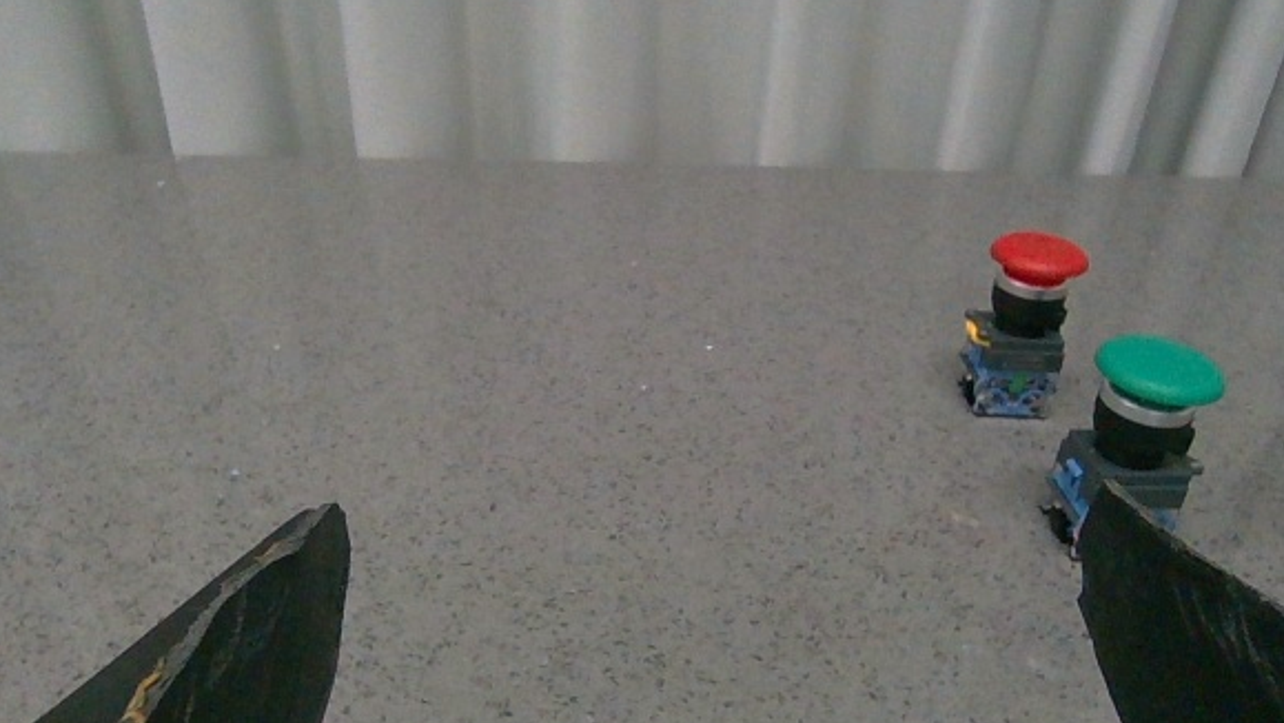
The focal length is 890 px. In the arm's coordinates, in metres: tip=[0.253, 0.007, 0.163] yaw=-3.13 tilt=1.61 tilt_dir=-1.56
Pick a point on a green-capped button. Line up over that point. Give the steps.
Green-capped button: at (1156, 375)
Where the gripper would land: below the picture
Error right in the picture ≈ 0.167 m
Error up in the picture ≈ 0.164 m
Picture right, in the arm's axes = (cos(yaw), sin(yaw)) = (cos(-3.13), sin(-3.13)) = (-1.000, -0.012)
Picture up, in the arm's axes = (-sin(yaw), cos(yaw)) = (0.012, -1.000)
Move = error right * picture right + error up * picture up = 0.167 * (-1.000, -0.012) + 0.164 * (0.012, -1.000) = (-0.165, -0.166) m
New position = tip + move = (0.253, 0.007) + (-0.165, -0.166) = (0.088, -0.159) m
Distance to move = sqrt((-0.165)^2 + (-0.166)^2) = 0.234 m
Already lined up (within 0.02 m)? 0.234 >= 0.02, so no
